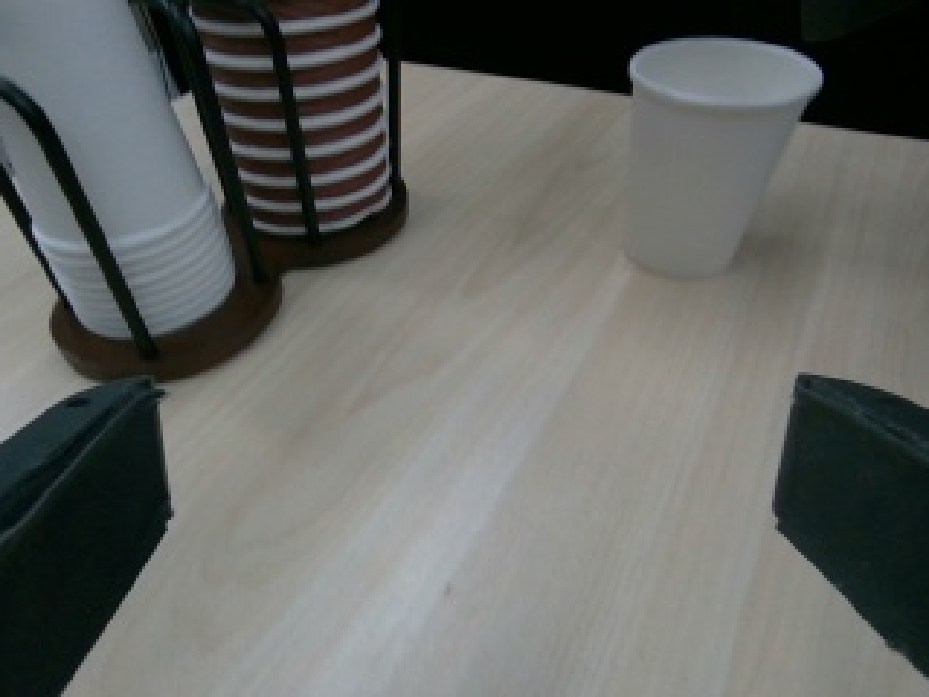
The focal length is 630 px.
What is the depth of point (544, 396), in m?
0.255
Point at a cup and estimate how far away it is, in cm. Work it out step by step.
Position in the image: (709, 166)
Opposite edges: (715, 270), (727, 38)
Span in pixels = √((727 - 715)² + (270 - 38)²) = 232 px
True span ≈ 10.6 cm
Distance from the camera = focal length × true span / span in pixels = 630 × 10.6 / 232 = 28.8 cm
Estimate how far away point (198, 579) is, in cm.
20.3
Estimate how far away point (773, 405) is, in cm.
24.6
